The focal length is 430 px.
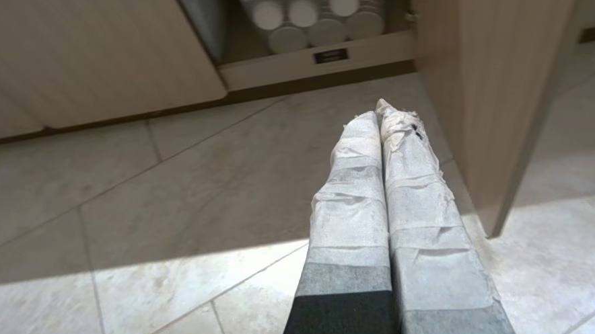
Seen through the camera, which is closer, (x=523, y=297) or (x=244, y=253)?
(x=523, y=297)

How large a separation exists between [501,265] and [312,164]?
388 millimetres

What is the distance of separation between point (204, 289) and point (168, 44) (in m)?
0.444

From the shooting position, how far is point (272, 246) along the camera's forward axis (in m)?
0.794

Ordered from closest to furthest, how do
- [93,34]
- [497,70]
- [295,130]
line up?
[497,70]
[93,34]
[295,130]

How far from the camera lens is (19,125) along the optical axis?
3.281ft

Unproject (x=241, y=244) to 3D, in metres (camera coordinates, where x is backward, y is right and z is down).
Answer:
(-0.811, -0.099, 0.139)

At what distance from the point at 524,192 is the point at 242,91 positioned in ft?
2.002

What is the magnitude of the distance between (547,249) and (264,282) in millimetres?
471

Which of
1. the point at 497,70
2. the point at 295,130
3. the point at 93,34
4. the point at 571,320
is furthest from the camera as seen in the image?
the point at 295,130

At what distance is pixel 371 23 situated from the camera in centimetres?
85.0

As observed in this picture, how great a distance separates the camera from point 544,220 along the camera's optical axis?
0.694 metres

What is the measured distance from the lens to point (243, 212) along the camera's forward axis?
847mm

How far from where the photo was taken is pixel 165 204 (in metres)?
0.898

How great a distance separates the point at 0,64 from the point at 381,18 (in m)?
0.715

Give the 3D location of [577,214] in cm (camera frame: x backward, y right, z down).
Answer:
(-68.6, 47.0, 8.0)

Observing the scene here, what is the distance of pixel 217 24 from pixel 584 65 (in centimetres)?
77.6

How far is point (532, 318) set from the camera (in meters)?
0.624

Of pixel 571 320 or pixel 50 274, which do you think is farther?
pixel 50 274

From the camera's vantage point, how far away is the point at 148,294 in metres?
0.806

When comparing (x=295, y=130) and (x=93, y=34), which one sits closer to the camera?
(x=93, y=34)

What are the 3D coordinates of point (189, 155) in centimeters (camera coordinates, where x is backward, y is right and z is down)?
(-95.1, -22.5, -2.6)

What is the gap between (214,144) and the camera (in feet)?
3.120
